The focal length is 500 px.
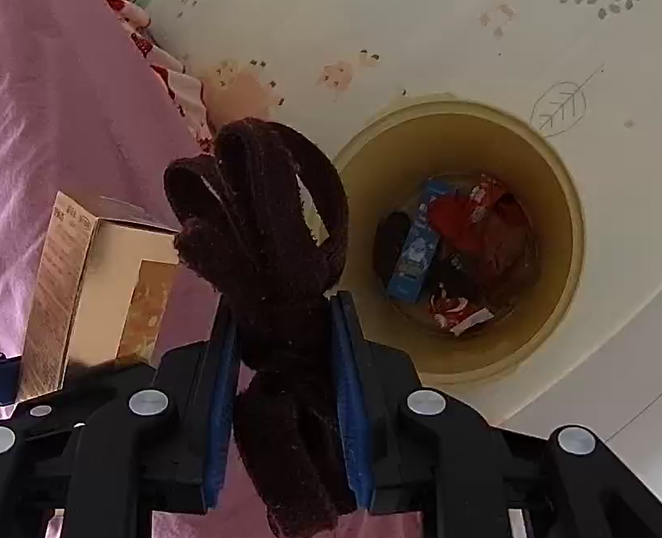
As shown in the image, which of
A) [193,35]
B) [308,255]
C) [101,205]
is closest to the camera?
[308,255]

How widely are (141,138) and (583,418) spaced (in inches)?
27.80

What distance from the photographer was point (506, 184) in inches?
25.42

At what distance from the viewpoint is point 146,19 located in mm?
863

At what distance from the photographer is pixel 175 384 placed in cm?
9.1

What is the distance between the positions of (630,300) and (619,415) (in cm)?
17.6

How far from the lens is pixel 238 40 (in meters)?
0.84

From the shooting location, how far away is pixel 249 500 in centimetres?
28.2

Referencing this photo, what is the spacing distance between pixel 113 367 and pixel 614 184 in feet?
2.37

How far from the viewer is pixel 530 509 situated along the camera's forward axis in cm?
7.2

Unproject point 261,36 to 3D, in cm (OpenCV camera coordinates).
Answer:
(-12.2, -41.7, 82.7)

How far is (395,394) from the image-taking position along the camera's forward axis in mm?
88

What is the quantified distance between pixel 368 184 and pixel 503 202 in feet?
0.67

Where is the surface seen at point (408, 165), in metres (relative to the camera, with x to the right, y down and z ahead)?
(0.100, -0.130, 0.627)

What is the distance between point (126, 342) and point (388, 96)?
692 millimetres

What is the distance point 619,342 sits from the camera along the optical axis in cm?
65.7

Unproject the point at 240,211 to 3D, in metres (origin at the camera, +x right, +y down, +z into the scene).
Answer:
(-0.021, -0.013, 0.112)

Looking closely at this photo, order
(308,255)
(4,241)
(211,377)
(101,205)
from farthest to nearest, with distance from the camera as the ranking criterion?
(4,241) → (101,205) → (308,255) → (211,377)

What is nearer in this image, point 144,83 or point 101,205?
point 101,205

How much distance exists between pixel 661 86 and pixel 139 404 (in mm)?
834

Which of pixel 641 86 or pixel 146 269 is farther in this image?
pixel 641 86

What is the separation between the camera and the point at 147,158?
0.42 meters

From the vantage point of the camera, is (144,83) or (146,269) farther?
(144,83)
